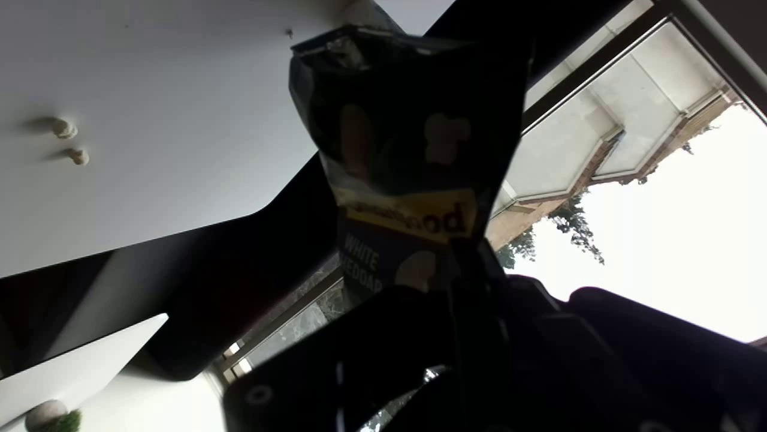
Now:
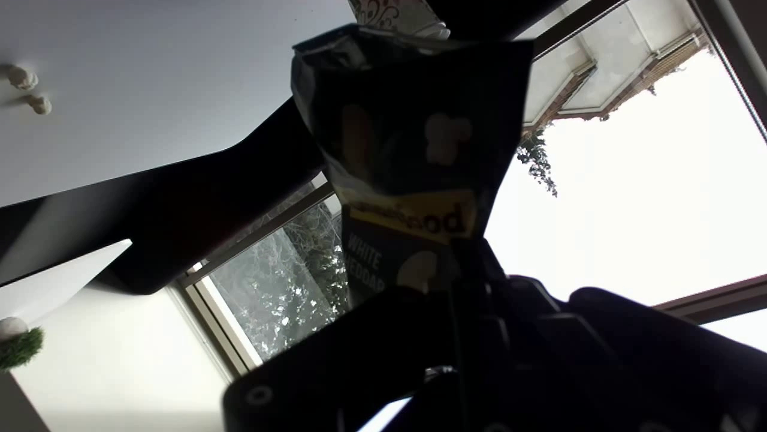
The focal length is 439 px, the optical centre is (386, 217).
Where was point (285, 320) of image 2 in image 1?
hidden
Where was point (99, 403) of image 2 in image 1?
out of view
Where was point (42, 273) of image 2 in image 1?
[84, 348]
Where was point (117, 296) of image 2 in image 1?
[157, 382]
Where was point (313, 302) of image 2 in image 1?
hidden
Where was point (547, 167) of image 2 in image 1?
[590, 234]
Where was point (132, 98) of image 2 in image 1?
[163, 156]
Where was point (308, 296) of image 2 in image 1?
hidden
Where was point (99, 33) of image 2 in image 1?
[131, 88]
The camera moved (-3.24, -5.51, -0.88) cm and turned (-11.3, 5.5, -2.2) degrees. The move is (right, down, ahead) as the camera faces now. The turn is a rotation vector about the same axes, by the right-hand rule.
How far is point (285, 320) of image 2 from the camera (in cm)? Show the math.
Match in image 1: hidden, so can't triangulate
Estimated depth ≈ 246.8 cm
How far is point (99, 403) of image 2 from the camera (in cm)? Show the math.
Match in image 1: out of view, so can't triangulate
Estimated depth ≈ 180.1 cm
